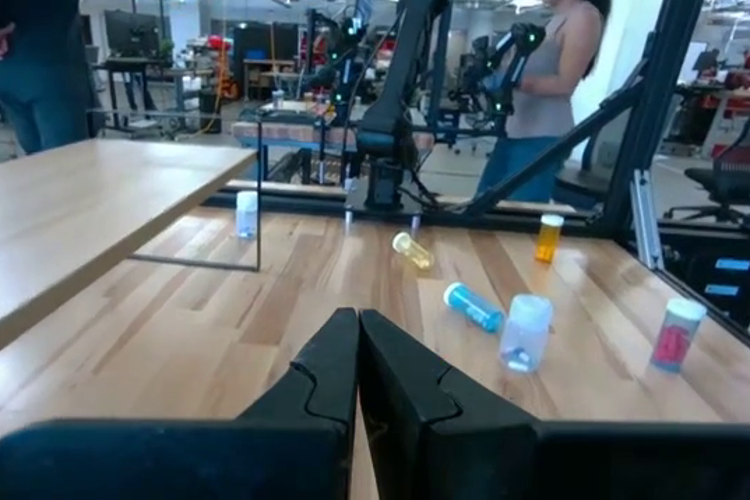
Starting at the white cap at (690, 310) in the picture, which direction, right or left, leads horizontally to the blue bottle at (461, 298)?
Left.
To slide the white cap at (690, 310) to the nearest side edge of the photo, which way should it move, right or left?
Right.
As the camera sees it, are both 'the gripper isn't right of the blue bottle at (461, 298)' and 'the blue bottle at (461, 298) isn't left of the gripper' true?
Yes.
